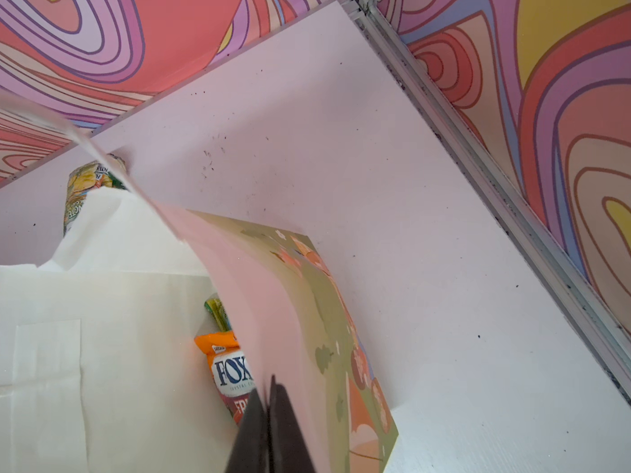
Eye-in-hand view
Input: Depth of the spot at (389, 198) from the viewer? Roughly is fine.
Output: approximately 41 centimetres
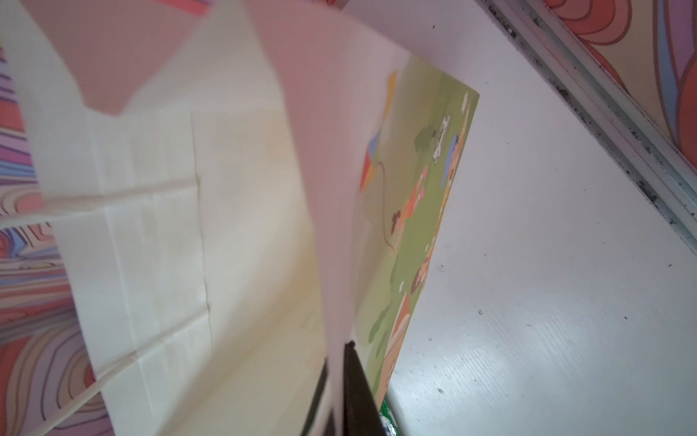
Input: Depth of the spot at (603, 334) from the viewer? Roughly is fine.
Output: approximately 31 centimetres
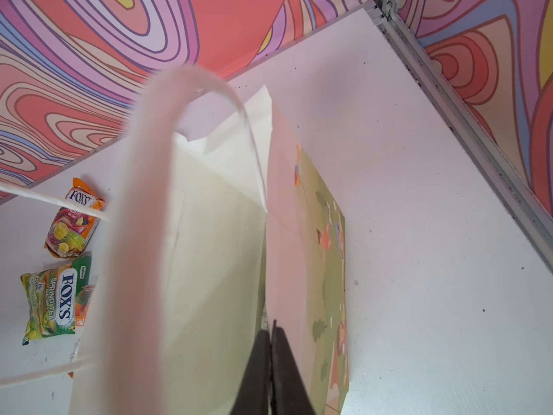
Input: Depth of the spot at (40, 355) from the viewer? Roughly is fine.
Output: approximately 45 centimetres
